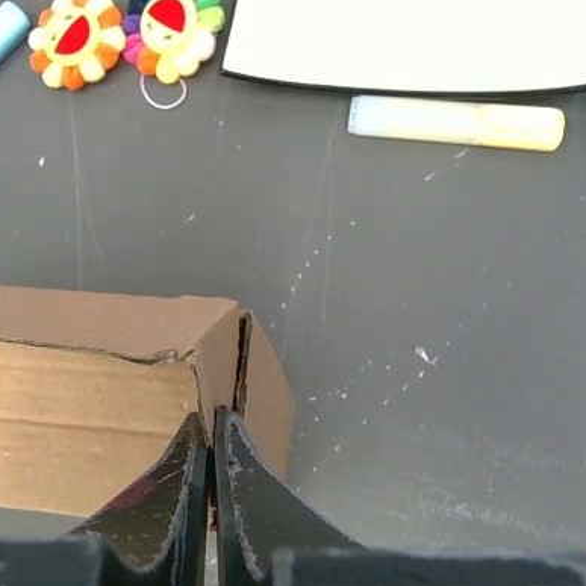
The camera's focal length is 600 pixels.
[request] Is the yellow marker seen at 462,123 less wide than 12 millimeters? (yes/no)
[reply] No.
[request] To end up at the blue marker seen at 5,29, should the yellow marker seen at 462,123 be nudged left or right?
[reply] Left.
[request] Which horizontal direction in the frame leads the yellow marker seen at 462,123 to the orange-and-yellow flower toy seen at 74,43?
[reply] Left.
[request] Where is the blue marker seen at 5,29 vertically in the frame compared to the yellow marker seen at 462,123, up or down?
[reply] Up.
